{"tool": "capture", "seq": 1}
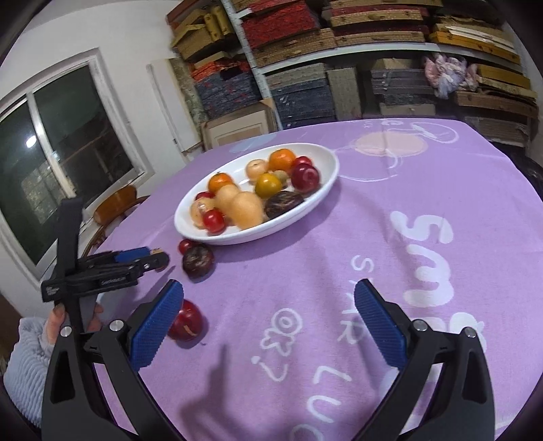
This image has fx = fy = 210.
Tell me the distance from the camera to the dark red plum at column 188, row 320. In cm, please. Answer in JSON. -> {"result_cm": 15.3}
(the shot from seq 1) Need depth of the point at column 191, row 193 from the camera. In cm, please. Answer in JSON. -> {"result_cm": 36.0}
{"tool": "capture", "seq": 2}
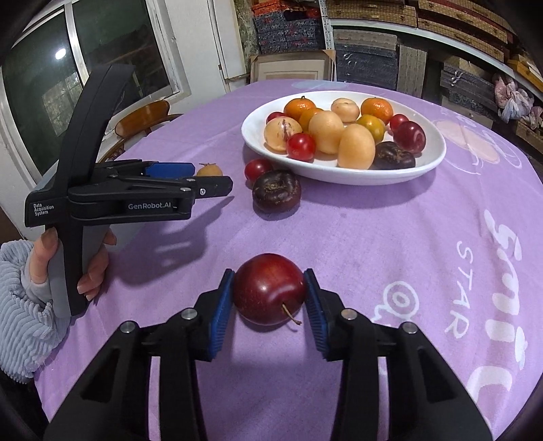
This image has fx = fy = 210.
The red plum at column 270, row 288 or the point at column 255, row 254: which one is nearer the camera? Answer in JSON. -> {"result": "red plum at column 270, row 288"}
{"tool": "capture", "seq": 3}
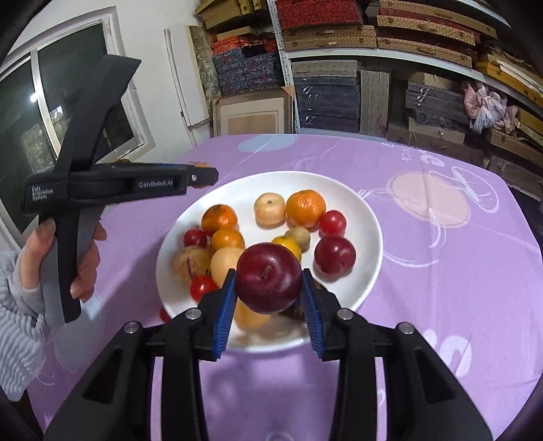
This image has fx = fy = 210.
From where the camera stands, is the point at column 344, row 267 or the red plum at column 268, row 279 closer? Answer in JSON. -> {"result": "red plum at column 268, row 279"}
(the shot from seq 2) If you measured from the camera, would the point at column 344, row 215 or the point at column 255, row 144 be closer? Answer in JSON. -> {"result": "point at column 344, row 215"}
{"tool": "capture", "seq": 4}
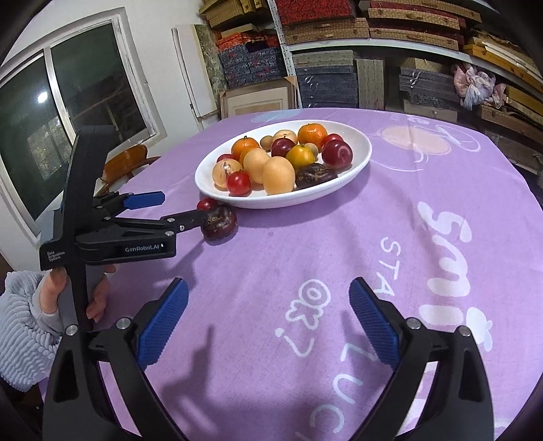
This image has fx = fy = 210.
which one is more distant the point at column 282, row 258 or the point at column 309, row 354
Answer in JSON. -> {"result": "point at column 282, row 258"}
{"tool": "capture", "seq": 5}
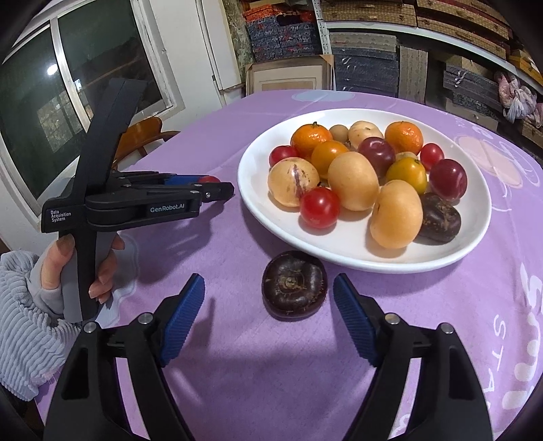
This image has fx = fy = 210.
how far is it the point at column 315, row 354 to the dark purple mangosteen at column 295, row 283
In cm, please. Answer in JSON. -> {"result_cm": 4.7}
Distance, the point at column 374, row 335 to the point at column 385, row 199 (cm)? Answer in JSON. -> {"result_cm": 8.2}
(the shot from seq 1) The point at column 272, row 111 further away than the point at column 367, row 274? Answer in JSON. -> {"result": true}
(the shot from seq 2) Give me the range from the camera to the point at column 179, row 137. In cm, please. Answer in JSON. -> {"result_cm": 36.3}
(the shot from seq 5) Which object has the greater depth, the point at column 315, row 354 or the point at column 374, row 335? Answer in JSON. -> {"result": "point at column 315, row 354"}
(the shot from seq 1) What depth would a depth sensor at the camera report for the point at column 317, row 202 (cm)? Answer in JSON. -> {"result_cm": 22.6}
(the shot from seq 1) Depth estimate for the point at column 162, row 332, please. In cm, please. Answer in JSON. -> {"result_cm": 8.0}
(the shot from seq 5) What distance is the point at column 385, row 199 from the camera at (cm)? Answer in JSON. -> {"result_cm": 11.2}
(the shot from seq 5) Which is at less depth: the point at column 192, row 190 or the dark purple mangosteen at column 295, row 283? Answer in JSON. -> {"result": "dark purple mangosteen at column 295, row 283"}
